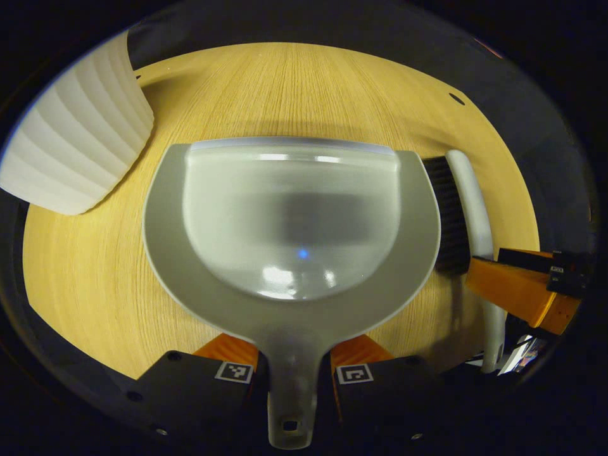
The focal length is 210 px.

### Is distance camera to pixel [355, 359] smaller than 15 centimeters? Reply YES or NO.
YES.

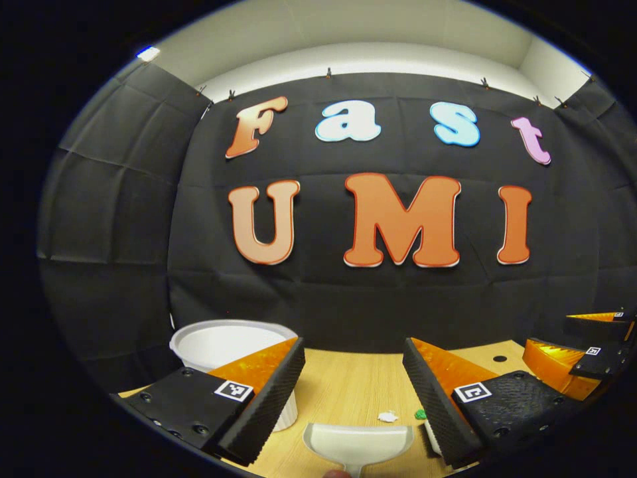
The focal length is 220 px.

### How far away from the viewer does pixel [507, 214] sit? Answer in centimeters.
Somewhere near 41.6 centimeters.

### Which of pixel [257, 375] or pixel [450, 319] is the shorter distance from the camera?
Looks like pixel [257, 375].

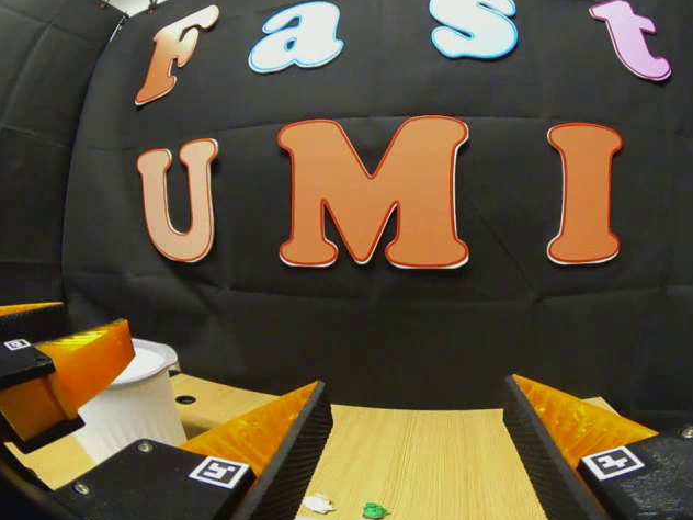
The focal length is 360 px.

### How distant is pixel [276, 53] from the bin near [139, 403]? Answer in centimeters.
Around 65.6 centimeters.

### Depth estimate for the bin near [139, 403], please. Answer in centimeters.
It's roughly 32.9 centimeters from the lens.

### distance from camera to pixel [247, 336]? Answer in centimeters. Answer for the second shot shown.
41.4 centimeters.

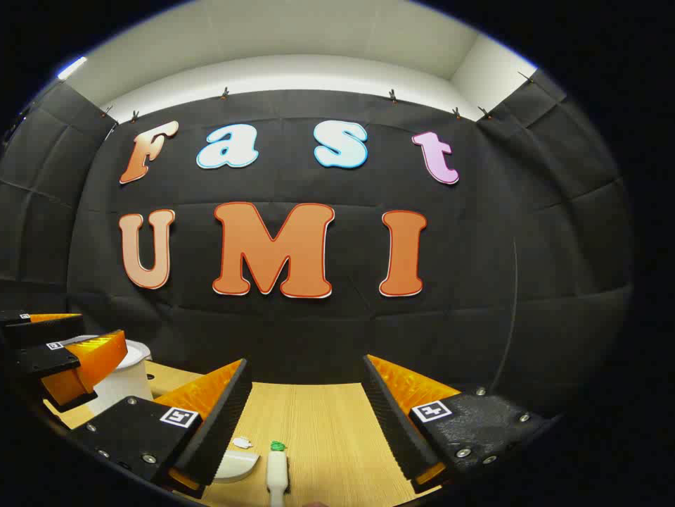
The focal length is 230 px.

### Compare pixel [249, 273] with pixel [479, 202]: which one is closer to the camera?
That's pixel [249, 273].

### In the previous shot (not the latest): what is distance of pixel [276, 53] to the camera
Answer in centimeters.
Approximately 53.3 centimeters.

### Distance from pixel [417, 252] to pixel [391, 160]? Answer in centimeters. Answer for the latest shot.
Straight line: 30.3 centimeters.

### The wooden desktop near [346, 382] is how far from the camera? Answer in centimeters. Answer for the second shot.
Maybe 40.5 centimeters.

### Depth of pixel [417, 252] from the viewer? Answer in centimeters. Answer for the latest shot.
It's 58.6 centimeters away.

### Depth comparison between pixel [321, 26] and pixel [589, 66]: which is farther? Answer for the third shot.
I think pixel [321, 26].

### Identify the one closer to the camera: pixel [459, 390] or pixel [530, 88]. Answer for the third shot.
Pixel [530, 88], it seems.

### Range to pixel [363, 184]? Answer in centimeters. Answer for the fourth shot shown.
57.3 centimeters from the camera.

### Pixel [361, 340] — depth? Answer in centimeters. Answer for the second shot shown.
Approximately 53.8 centimeters.

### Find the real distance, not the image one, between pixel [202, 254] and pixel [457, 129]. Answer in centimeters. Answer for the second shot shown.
I'd say 96.3 centimeters.

